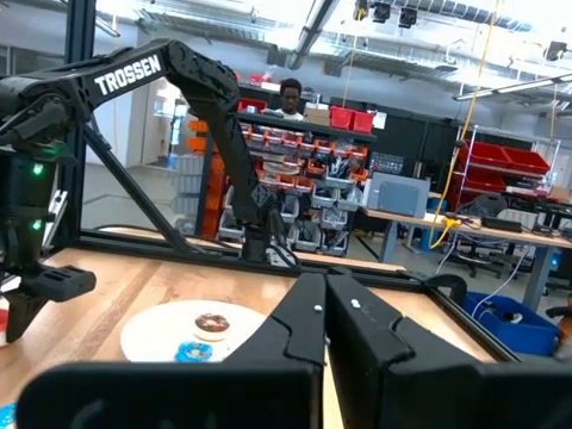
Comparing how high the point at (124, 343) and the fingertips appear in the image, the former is lower.
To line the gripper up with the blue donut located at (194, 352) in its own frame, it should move 11.3 cm to the left and 23.3 cm down.
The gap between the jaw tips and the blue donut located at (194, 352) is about 35.9 cm.
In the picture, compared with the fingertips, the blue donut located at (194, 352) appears lower.
